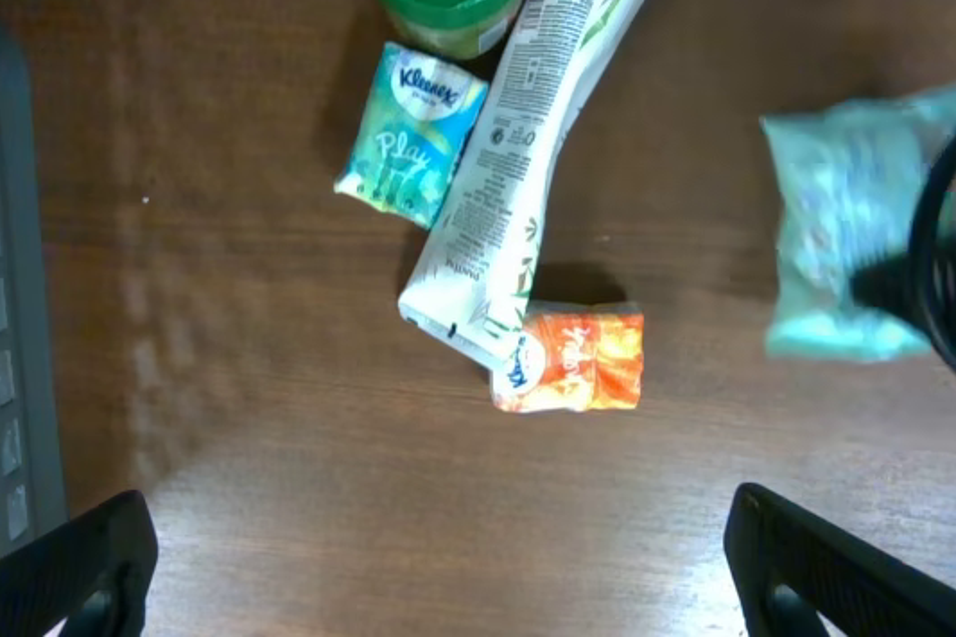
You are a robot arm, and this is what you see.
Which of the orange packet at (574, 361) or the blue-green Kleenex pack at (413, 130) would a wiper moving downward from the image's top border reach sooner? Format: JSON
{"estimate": "the blue-green Kleenex pack"}
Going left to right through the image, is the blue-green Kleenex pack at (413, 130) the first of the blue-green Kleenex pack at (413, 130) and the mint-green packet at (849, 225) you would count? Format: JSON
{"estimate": "yes"}
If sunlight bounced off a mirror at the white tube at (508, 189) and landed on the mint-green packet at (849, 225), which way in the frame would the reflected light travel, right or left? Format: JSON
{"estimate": "right"}
